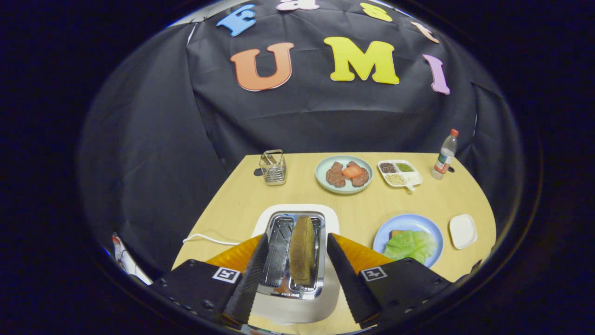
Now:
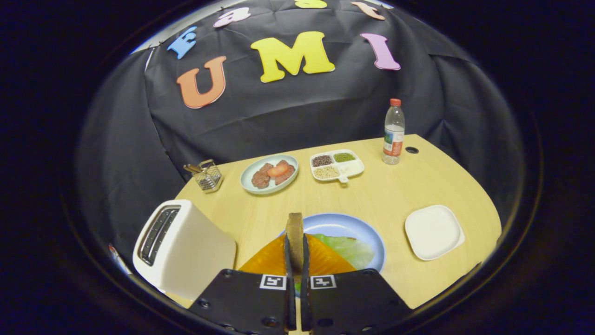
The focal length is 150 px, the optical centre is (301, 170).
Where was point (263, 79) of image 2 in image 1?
[332, 76]
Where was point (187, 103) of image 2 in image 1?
[241, 84]
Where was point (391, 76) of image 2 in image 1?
[440, 97]
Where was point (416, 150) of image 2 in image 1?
[453, 170]
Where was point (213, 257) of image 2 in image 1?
hidden
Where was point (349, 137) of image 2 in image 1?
[397, 147]
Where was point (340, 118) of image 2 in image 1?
[395, 128]
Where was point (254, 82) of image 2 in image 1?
[322, 77]
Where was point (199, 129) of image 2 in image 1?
[252, 114]
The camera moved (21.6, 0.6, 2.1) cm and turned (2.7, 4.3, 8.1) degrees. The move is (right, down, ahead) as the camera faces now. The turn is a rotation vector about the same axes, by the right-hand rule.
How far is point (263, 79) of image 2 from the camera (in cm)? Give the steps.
In image 1: (332, 76)
Lens distortion: too large to triangulate
Depth by eye ~ 55.1 cm
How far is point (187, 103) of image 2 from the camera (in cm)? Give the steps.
In image 1: (241, 84)
Lens distortion: too large to triangulate
Depth by eye ~ 54.3 cm
